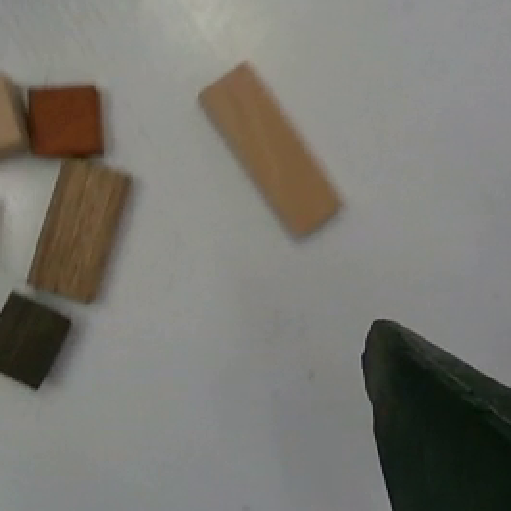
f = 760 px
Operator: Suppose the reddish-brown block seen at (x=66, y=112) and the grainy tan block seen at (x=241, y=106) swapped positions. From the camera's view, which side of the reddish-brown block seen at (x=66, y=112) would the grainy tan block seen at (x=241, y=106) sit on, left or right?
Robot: Left
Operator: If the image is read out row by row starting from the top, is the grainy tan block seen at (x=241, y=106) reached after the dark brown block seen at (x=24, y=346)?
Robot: No
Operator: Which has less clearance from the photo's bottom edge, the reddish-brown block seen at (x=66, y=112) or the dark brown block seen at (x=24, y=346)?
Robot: The dark brown block
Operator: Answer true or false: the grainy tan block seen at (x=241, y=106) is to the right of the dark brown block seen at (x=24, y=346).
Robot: True
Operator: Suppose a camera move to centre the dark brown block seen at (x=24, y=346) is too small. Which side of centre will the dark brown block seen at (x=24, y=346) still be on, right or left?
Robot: Left
